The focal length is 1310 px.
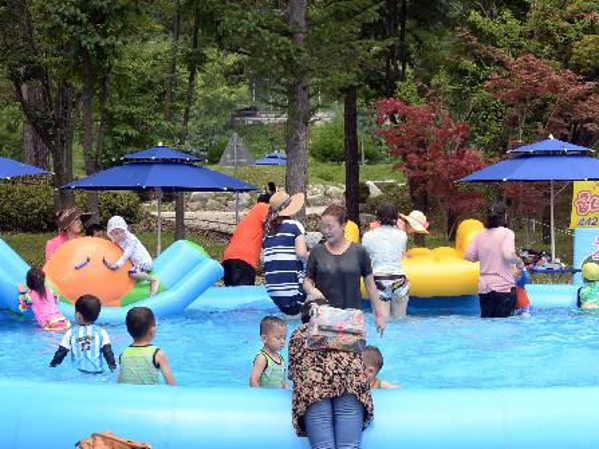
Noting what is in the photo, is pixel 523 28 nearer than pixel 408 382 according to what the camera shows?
No

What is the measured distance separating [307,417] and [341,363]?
363 millimetres

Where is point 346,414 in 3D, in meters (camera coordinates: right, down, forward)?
(0.26, 1.06, 7.36)

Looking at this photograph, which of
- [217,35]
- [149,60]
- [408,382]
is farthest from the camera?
[149,60]

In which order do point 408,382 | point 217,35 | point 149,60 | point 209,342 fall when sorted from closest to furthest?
point 408,382, point 209,342, point 217,35, point 149,60

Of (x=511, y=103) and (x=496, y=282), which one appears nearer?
(x=496, y=282)

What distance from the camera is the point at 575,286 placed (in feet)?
53.0

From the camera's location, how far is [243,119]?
54.6 metres

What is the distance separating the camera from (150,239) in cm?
2979

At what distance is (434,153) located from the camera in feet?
73.2

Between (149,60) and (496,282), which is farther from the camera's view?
(149,60)

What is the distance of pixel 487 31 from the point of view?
2522 cm

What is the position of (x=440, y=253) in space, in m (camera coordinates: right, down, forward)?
(1.67, 0.35, 15.68)

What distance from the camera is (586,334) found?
13.7 metres

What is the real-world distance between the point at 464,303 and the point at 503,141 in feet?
32.6

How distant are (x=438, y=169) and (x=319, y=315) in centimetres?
1495

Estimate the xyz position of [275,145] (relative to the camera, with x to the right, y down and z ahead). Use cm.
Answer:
(-85, -277, 4603)

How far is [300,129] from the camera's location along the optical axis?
21.5 metres

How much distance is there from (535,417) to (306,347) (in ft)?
4.55

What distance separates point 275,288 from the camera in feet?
42.5

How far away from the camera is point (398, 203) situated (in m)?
33.0

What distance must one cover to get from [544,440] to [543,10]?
17.5m

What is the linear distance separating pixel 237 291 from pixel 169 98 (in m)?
11.0
